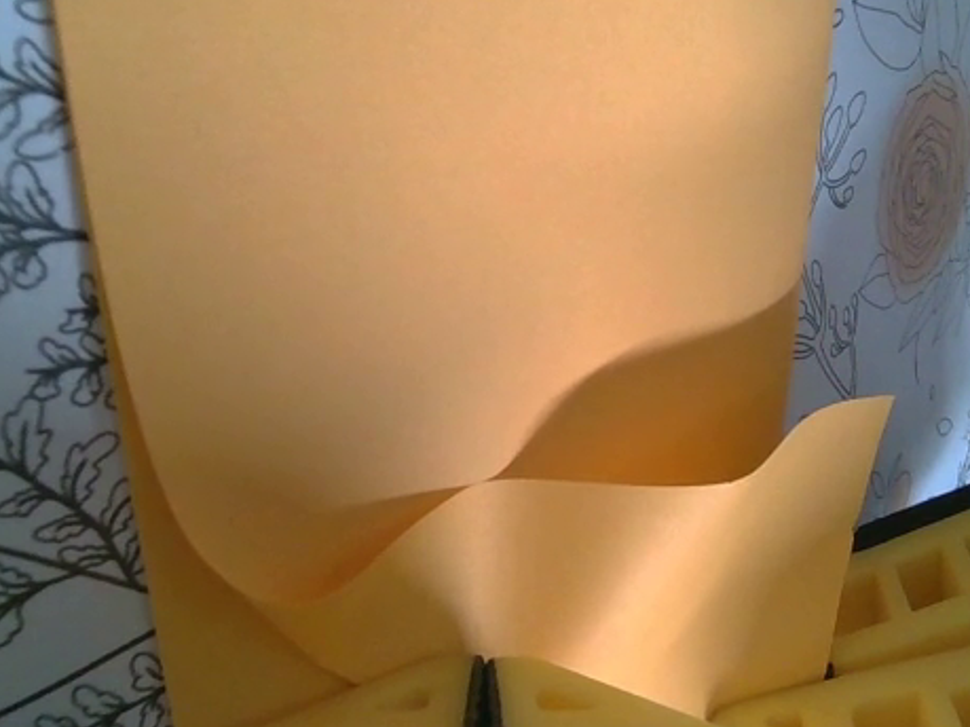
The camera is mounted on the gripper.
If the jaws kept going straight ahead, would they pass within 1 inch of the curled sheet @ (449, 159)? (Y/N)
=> N
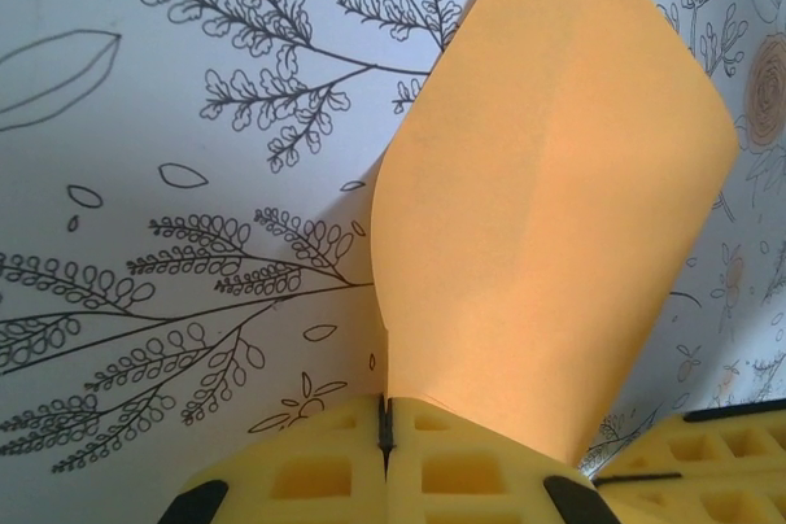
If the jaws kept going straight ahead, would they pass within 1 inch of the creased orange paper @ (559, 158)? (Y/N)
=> N
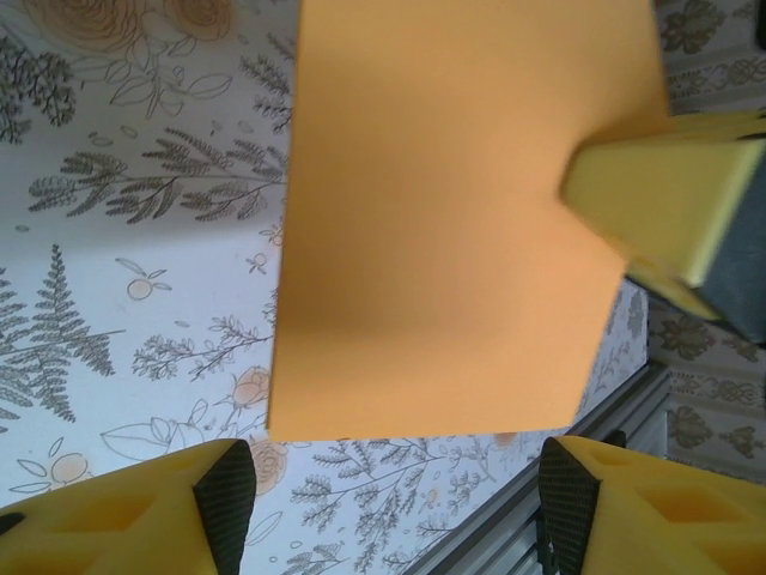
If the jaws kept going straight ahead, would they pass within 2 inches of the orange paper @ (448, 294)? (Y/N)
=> Y
